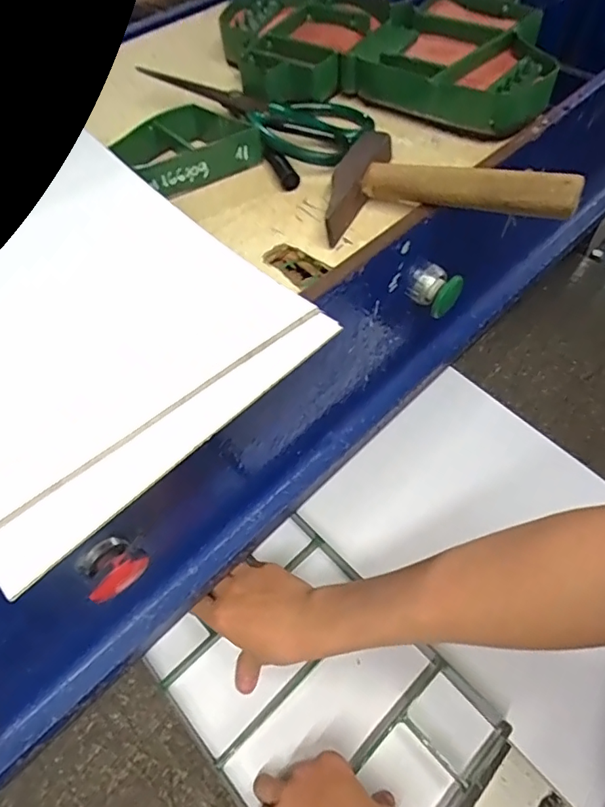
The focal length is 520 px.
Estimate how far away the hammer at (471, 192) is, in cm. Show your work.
Opposite edges: (326, 210), (584, 178)
Physical size parallel to the image plane ≈ 18.0 cm
Size in the image = √((584 - 326)² + (210 - 178)²) = 260 px
Distance = focal length · physical size / size in the image = 520 · 18.0 / 260 = 36.0 cm
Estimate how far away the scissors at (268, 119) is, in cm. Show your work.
Opposite edges: (138, 72), (367, 115)
Physical size parallel to the image plane ≈ 19.6 cm
Size in the image = √((367 - 138)² + (115 - 72)²) = 233 px
Distance = focal length · physical size / size in the image = 520 · 19.6 / 233 = 43.7 cm
